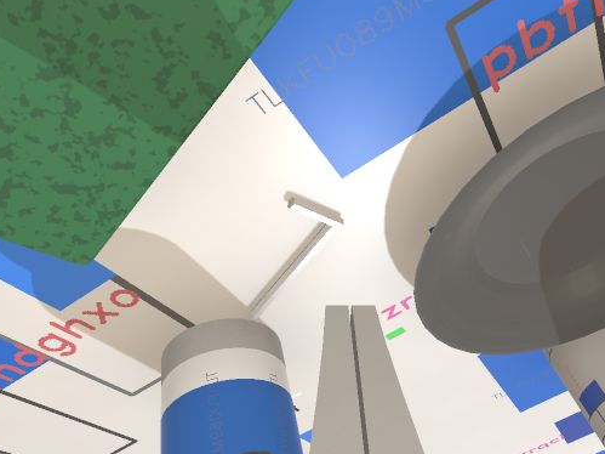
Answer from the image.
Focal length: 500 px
1. How far back from the lens is the hex key at x=303, y=255 (inches)?
It's 7.6 inches away.
2. Which is more close to camera, the plate at x=574, y=220 or the sponge at x=83, y=68?
The sponge is nearer the lens.
3. What depth does the camera see the bottle at x=228, y=423 at (inches)?
It's 7.1 inches away.
4. Hey, which is nearer the camera, point x=407, y=11 or point x=313, y=296?
That would be point x=407, y=11.
5. how far away is point x=317, y=284 from the camera in this shot
(in inches)
Point x=317, y=284 sits about 8.3 inches away.
